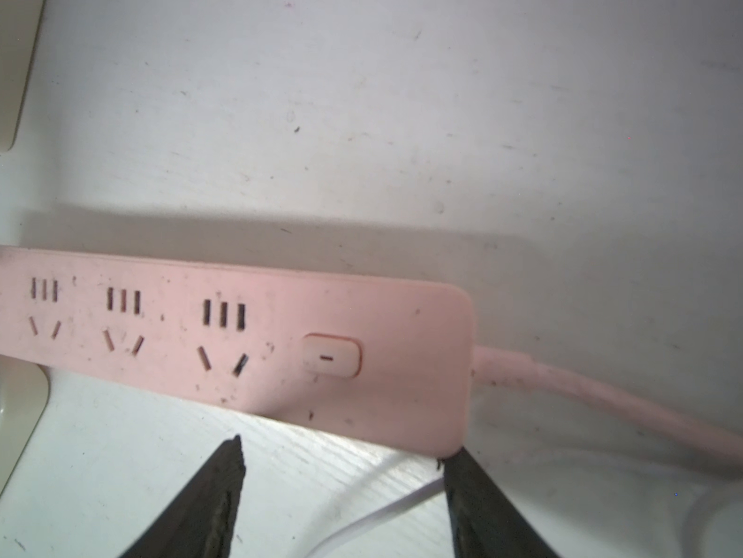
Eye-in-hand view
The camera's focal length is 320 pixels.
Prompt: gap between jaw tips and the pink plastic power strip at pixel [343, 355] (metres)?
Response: 0.031 metres

